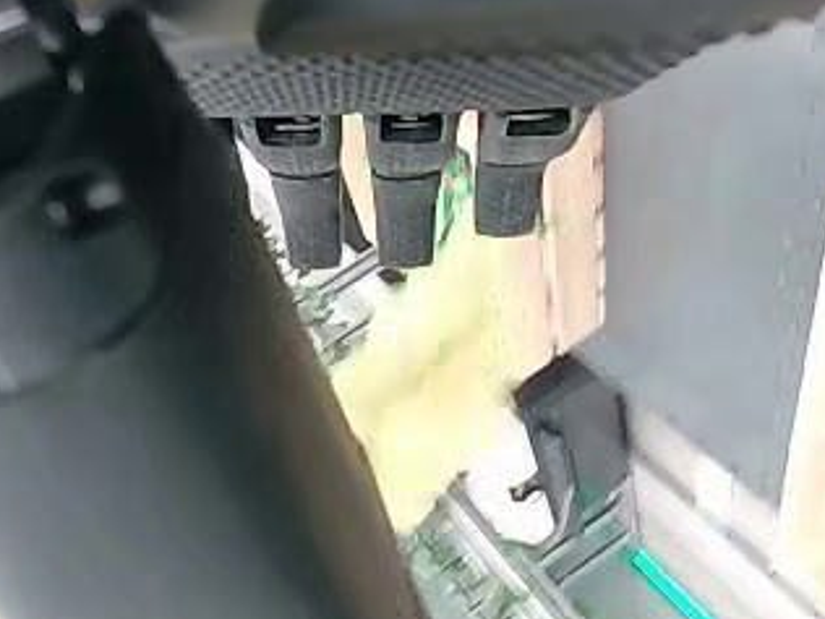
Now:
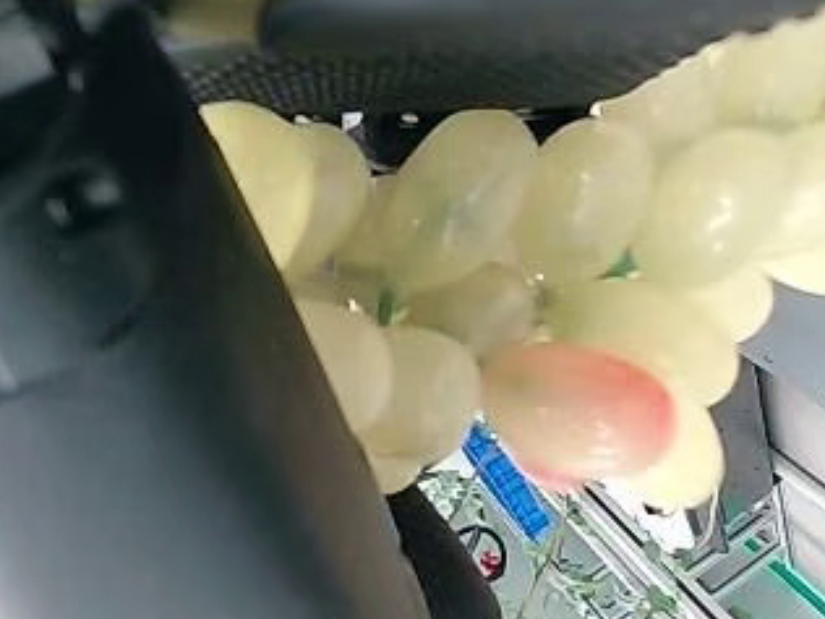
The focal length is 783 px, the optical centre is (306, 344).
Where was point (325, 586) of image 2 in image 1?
on the gripper
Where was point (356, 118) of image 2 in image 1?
on the gripper
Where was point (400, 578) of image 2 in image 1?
on the gripper
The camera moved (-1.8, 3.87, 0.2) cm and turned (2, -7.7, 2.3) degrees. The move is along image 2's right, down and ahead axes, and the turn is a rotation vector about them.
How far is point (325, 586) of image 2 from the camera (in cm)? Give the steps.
In image 1: it moves with the camera, so can't triangulate
Depth by eye ~ 6.3 cm
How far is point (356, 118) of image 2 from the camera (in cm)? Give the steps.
In image 1: it moves with the camera, so can't triangulate
Depth by eye ~ 10.3 cm
